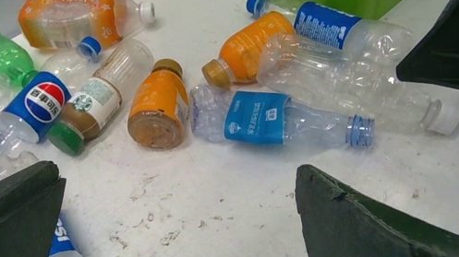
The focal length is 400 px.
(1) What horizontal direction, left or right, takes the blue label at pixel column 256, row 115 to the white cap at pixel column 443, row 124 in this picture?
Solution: right
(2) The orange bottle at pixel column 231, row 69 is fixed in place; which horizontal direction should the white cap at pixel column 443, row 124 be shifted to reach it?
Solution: left
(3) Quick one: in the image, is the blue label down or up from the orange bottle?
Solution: down
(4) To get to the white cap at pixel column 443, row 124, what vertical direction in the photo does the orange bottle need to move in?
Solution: down
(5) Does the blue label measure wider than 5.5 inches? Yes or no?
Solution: no
